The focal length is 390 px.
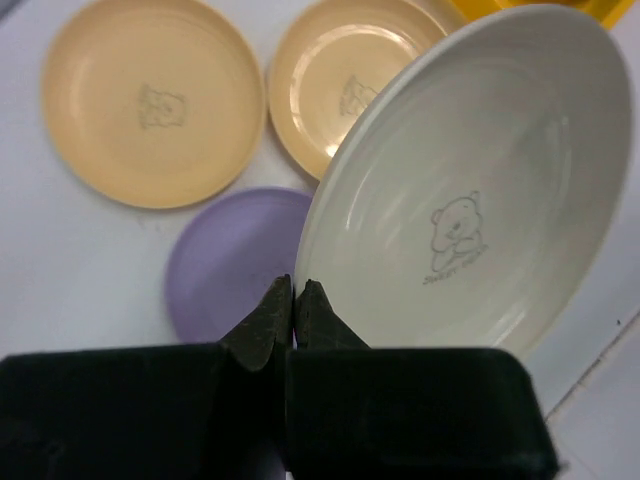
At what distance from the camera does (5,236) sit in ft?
1.214

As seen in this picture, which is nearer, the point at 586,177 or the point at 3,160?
the point at 586,177

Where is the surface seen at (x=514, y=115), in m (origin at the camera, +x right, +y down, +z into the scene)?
(0.088, -0.057, 0.179)

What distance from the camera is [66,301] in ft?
1.247

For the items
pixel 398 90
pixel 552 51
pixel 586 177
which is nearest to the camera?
pixel 398 90

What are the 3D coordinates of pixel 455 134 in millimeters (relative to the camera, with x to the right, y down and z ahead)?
(57, -46, 169)

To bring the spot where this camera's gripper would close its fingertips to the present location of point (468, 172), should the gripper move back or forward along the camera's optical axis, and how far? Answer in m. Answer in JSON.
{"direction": "forward", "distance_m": 0.033}

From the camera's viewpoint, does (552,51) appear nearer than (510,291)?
Yes

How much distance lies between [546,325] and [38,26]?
487 mm

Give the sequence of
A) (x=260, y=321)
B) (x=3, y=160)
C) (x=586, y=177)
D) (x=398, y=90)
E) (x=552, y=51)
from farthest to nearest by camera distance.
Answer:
(x=3, y=160), (x=586, y=177), (x=552, y=51), (x=398, y=90), (x=260, y=321)

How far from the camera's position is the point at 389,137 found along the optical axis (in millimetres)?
153

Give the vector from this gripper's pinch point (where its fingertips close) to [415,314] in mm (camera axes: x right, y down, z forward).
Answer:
(54, 20, 53)

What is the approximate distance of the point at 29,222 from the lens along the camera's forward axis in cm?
37.2

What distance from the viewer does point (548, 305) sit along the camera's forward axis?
0.221m

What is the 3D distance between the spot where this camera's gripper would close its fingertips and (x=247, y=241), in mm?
257

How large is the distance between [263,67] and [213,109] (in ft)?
0.216

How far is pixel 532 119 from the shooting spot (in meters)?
0.185

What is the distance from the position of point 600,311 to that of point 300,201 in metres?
0.375

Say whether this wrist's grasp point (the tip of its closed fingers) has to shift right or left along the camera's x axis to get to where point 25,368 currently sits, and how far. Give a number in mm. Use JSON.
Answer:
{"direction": "left", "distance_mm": 19}

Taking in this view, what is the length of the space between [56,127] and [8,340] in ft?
0.690

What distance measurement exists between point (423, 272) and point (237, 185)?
252 mm

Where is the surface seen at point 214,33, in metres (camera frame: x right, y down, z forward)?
(-0.105, -0.199, 0.374)

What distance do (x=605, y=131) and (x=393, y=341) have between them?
0.147 m

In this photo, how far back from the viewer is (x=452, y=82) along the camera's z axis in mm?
153

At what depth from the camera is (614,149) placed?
194 mm

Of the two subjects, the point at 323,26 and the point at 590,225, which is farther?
the point at 323,26

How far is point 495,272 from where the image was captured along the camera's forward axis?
21.9 centimetres
